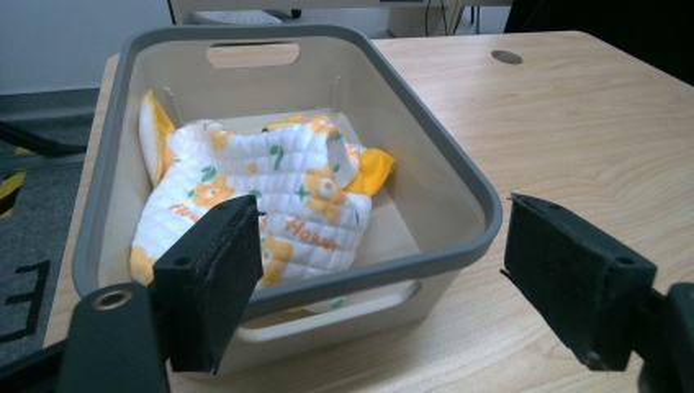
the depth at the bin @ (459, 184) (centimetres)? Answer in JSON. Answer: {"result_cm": 20.9}
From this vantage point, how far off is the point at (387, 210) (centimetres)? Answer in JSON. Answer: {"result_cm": 28.6}
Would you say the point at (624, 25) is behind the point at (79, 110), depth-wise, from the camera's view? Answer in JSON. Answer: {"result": false}
